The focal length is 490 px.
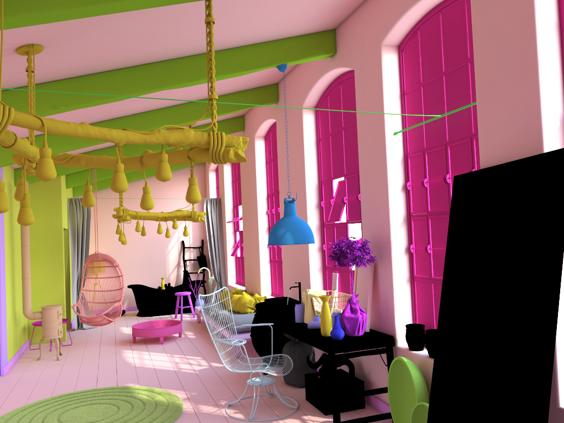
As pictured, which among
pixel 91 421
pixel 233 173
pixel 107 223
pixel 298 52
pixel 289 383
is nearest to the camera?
pixel 91 421

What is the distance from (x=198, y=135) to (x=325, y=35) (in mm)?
3097

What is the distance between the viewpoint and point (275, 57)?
533 cm

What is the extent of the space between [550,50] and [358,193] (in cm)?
281

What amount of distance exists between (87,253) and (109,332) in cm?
188

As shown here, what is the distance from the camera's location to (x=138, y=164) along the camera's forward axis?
3579 mm

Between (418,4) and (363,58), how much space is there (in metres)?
0.93

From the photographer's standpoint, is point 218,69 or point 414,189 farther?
point 218,69

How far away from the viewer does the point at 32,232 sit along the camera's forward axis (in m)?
8.97

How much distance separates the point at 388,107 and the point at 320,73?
161cm

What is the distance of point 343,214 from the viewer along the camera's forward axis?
1491cm

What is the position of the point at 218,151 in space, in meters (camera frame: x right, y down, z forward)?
(-0.40, -0.41, 3.07)

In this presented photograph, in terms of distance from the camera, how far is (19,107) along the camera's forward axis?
448cm

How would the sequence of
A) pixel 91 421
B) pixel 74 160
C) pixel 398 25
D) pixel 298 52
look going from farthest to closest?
pixel 298 52, pixel 91 421, pixel 398 25, pixel 74 160

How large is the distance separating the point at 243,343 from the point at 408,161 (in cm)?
235

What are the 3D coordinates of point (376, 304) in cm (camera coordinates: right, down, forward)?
(95, 88, 491)

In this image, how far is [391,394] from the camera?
430cm

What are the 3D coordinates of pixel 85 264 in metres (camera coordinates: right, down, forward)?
(-3.62, 0.87, 9.00)

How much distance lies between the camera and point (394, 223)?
465 centimetres

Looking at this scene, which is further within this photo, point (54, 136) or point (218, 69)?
point (54, 136)

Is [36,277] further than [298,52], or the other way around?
[36,277]

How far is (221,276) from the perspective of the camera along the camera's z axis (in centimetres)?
1139

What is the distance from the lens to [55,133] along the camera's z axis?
2618 mm
